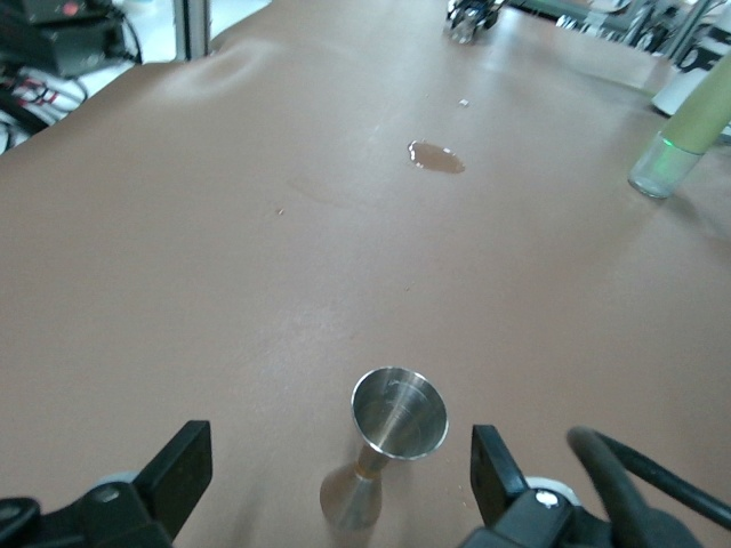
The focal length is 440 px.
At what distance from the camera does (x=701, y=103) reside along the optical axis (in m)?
0.634

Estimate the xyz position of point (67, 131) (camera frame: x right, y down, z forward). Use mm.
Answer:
(-339, -166, 494)

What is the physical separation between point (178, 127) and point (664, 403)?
61.5 cm

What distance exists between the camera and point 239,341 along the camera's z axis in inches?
13.91

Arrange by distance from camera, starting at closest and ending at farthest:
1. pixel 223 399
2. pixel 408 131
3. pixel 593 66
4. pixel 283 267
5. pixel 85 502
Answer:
pixel 85 502, pixel 223 399, pixel 283 267, pixel 408 131, pixel 593 66

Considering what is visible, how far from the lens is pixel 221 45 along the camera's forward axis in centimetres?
76.3

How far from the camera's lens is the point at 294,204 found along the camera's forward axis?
493 millimetres

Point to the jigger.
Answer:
[386,440]

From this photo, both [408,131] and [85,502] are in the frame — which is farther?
[408,131]

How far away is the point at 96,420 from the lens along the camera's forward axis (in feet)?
0.939

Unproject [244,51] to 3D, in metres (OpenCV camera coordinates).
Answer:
(-0.217, -0.397, 0.769)

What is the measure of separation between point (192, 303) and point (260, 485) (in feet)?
0.533

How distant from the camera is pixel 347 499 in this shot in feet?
0.930

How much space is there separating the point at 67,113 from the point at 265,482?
19.73 inches

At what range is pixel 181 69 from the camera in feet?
2.167

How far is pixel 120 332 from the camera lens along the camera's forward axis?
335 millimetres

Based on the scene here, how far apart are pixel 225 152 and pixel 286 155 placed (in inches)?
2.89

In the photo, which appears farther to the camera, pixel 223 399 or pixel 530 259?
pixel 530 259
